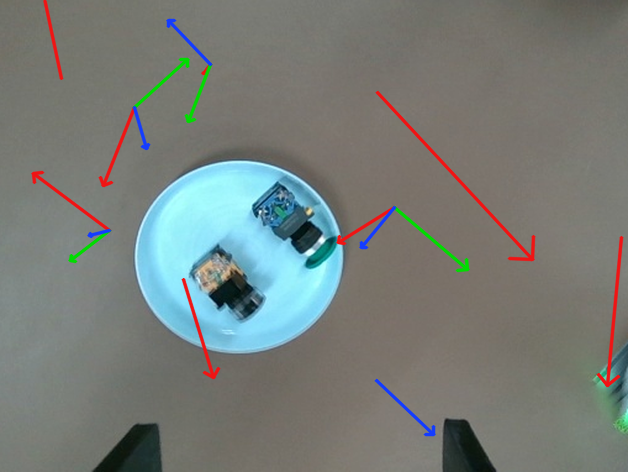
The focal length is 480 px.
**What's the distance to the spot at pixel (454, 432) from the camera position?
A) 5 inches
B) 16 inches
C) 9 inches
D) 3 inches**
A)

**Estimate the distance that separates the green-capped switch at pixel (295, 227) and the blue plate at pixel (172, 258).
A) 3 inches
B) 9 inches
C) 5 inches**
C)

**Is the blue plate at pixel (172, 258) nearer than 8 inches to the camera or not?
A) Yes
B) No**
B)

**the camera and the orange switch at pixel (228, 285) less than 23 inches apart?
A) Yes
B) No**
A)

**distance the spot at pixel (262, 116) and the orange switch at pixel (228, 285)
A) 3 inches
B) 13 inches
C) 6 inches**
C)

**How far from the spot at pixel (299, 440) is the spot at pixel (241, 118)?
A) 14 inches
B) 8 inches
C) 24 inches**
A)

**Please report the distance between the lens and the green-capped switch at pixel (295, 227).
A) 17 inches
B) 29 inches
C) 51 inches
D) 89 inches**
A)

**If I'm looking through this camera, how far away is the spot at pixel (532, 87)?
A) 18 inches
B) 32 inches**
A)

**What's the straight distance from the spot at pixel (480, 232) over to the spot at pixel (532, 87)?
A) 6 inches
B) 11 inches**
A)

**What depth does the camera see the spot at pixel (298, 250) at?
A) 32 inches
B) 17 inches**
B)

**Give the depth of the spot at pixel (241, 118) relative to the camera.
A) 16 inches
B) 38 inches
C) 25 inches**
A)

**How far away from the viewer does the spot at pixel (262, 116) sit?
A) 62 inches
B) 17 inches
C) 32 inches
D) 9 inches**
B)

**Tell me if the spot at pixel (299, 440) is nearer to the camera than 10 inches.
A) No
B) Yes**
A)

